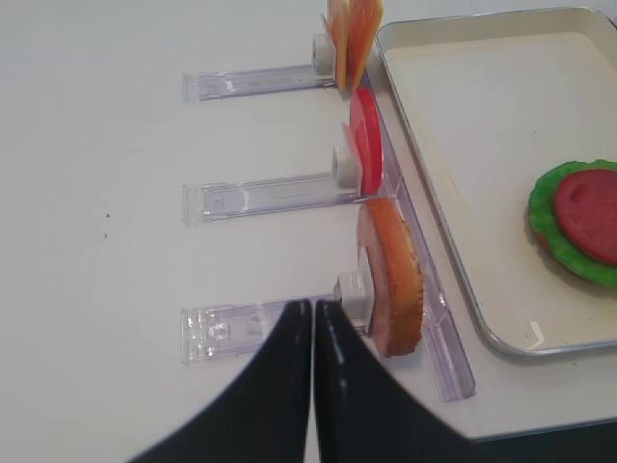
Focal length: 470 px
(1) How far do I need to slide sideways to line up with the tomato slice at x=585, y=197? Use cm. A rough figure will do. Reply in plain English.
Solution: It's 16 centimeters right.
(2) Could you estimate how far the tomato slice at x=585, y=197 is from the camera? Use cm. A rough figure will do. Reply in plain English.
Solution: Looks like 28 centimeters.
